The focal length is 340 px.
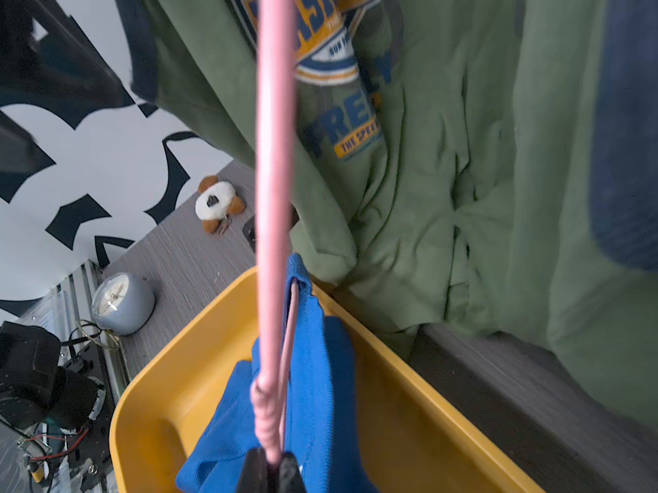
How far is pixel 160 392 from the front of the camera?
0.351 m

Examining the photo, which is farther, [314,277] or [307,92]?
[314,277]

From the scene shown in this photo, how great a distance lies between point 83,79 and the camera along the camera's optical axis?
0.612 ft

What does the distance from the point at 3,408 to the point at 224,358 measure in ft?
0.756

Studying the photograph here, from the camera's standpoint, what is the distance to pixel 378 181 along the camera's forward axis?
35.6 centimetres

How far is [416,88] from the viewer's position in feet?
1.196

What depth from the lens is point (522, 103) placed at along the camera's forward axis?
131 mm

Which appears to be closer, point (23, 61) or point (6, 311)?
point (23, 61)

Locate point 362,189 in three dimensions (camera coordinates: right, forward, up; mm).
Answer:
(29, 345, 51)

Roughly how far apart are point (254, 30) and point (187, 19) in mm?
57

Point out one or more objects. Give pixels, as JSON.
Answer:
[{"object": "pink hanger", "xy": [276, 175]}]

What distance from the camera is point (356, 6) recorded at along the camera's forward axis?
0.320m

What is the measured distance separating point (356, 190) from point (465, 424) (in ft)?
0.674

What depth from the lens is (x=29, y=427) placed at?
1.090 feet

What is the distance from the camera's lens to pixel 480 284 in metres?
0.293

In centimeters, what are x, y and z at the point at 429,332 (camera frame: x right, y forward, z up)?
(9.6, 34.9, -8.1)

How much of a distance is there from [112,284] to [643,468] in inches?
23.36
